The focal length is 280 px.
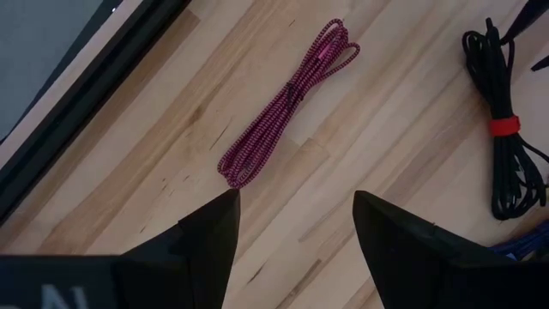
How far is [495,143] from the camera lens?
266 millimetres

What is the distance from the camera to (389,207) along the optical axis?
3.49 inches

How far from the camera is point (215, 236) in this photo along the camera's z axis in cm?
7.3

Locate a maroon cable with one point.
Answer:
(287, 102)

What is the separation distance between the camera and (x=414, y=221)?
0.257ft

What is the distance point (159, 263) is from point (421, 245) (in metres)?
0.059

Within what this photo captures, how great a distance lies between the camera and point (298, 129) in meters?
0.256

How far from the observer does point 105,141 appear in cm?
24.1

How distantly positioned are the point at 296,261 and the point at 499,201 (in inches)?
8.29

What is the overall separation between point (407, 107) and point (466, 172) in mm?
91

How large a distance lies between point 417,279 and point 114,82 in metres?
0.256

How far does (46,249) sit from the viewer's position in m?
0.246

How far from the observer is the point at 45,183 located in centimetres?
24.0

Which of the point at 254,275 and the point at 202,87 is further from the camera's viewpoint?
the point at 254,275

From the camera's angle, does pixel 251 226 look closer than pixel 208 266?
No

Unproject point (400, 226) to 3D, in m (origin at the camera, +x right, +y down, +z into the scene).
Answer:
(0.033, 0.019, 0.075)

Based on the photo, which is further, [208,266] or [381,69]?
[381,69]

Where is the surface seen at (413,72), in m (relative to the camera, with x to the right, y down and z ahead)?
(0.129, -0.080, 0.260)
